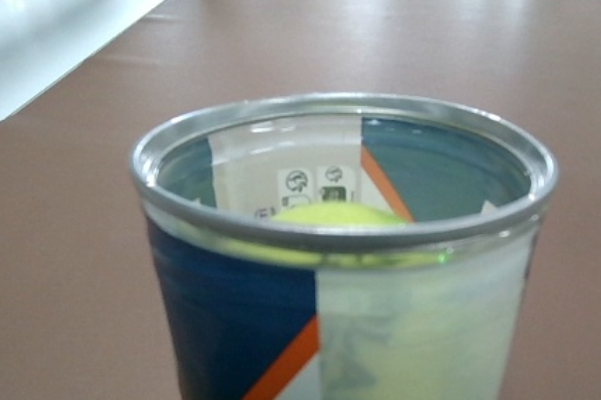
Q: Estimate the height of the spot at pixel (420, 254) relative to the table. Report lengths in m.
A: ~0.214 m.
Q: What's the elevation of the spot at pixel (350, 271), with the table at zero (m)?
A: ~0.213 m.
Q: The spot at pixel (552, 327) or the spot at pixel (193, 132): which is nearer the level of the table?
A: The spot at pixel (552, 327).
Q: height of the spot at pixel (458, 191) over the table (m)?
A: ~0.196 m.
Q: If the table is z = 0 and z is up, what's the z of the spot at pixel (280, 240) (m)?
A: ~0.217 m.
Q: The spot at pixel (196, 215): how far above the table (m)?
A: ~0.218 m.
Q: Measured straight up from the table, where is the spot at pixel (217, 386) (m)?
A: ~0.185 m.
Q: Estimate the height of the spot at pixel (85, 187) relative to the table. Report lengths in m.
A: ~0.000 m.
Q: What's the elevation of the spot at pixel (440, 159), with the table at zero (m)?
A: ~0.201 m.
